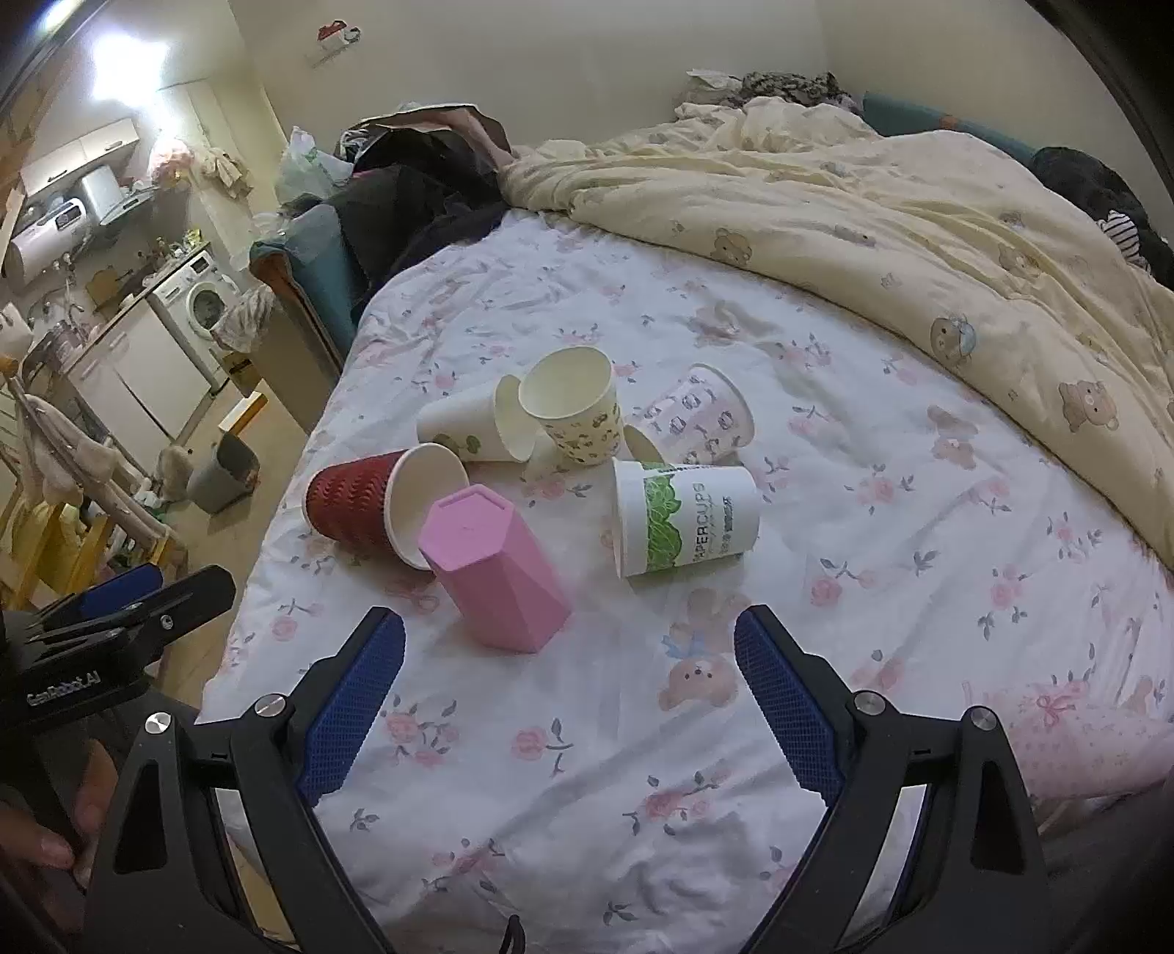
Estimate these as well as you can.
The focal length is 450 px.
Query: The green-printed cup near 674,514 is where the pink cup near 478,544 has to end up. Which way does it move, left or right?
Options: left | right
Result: right
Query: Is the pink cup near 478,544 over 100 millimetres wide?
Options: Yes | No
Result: No
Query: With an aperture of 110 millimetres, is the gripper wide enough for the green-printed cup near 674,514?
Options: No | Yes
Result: Yes
